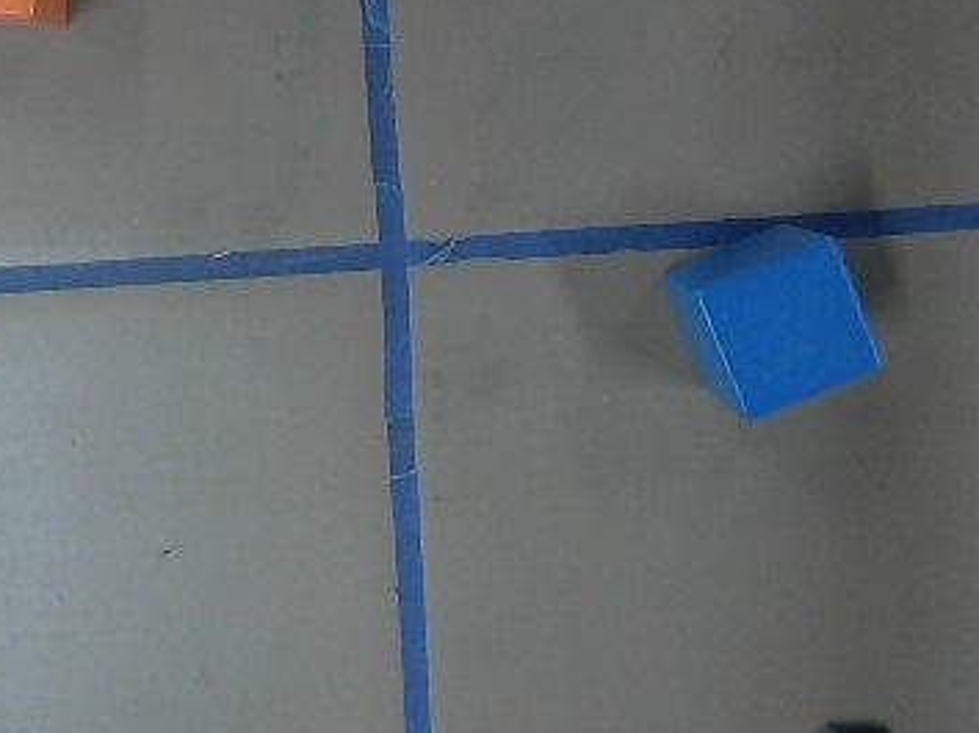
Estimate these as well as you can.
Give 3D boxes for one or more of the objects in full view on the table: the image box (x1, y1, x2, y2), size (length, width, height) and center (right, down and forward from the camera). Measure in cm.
blue cube: [666, 227, 882, 418]; [5.4, 5.3, 5.3]; [9.2, -1.9, 46.7] cm

